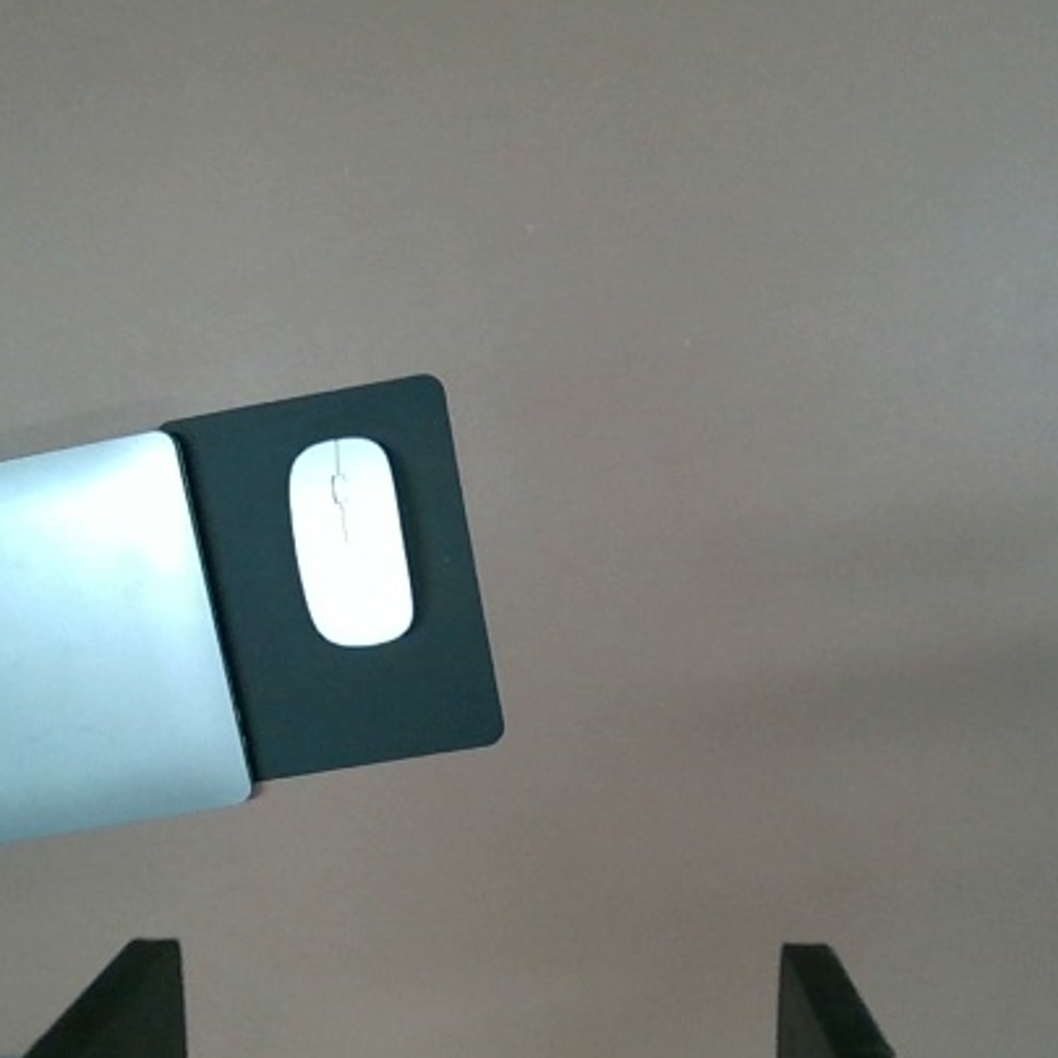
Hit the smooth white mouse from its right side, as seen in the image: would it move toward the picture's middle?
no
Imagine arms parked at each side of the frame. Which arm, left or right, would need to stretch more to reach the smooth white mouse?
right
